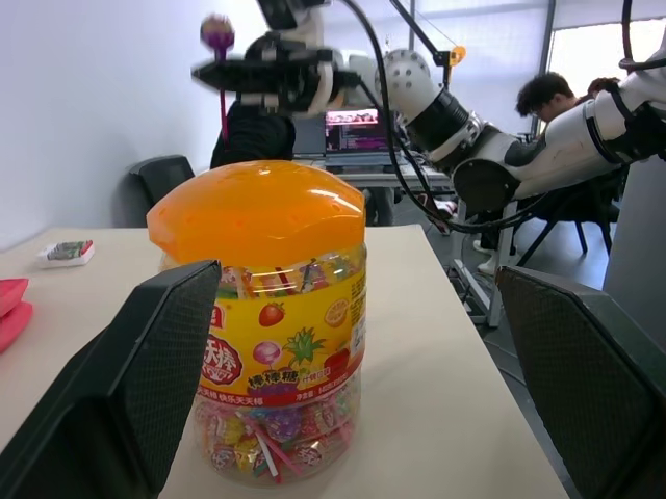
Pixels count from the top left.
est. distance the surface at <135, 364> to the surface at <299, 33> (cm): 36
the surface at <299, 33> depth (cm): 36
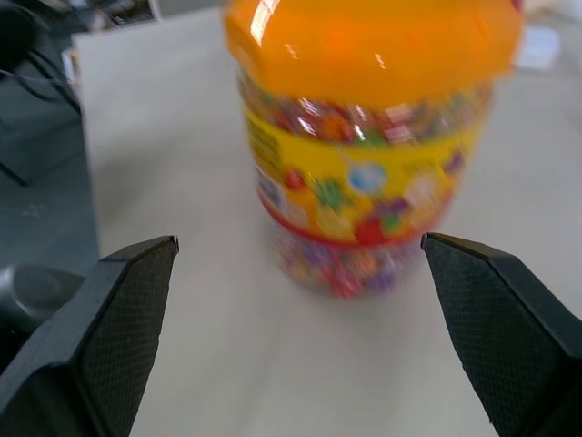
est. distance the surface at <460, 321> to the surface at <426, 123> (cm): 10
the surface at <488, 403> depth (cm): 7
